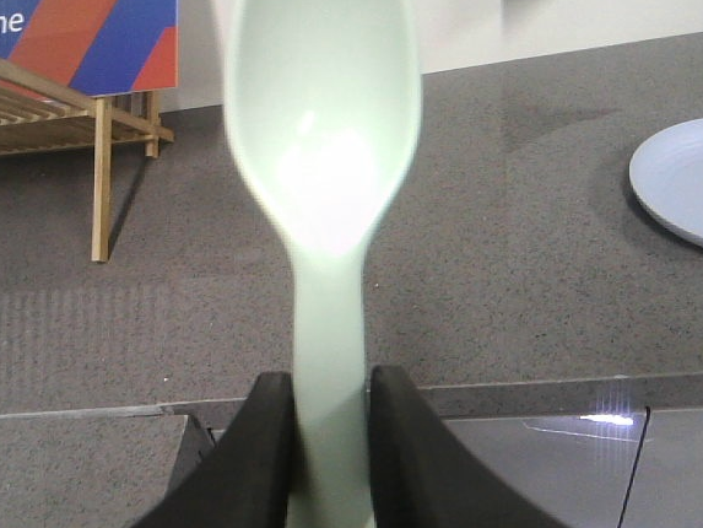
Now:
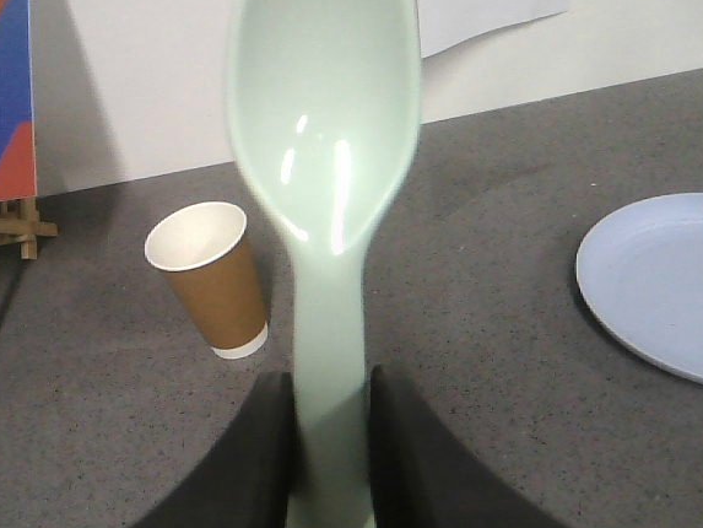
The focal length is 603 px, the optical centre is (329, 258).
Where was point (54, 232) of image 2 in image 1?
[171, 138]
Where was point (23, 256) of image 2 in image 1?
[147, 153]
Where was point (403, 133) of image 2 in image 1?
moved
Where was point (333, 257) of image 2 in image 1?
moved
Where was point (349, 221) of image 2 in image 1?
moved
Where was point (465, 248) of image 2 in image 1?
[531, 159]
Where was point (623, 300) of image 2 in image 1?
[669, 197]
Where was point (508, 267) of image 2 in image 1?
[569, 173]
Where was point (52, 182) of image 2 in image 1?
[167, 100]
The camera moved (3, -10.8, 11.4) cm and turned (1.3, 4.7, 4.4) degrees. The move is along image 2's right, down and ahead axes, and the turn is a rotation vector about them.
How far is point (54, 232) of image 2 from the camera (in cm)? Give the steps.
Match in image 1: (171, 138)
Lens distortion: small
Corrected for the turn = (171, 138) rotated by (-1.3, -4.7, -4.4) degrees = (109, 164)
Shift in y = 164 - 232 = -68 px
Pixels from centre = 164 - 258 = -94 px
Depth = (focal length * move down - pixels from centre * move ahead) / shift = (603 * (-10.8) - (-94) * 11.4) / (-68) = (-6512.4 - (-1071.6)) / (-68) = -5440.8 / (-68) = 80.0 cm
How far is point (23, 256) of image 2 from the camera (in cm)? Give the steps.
Match in image 1: (147, 153)
Lens distortion: small
Corrected for the turn = (147, 153) rotated by (-1.3, -4.7, -4.4) degrees = (85, 181)
Shift in y = 181 - 256 = -75 px
Pixels from centre = 181 - 258 = -77 px
Depth = (focal length * move down - pixels from centre * move ahead) / shift = (603 * (-10.8) - (-77) * 11.4) / (-75) = (-6512.4 - (-877.8)) / (-75) = -5634.6 / (-75) = 75.1 cm
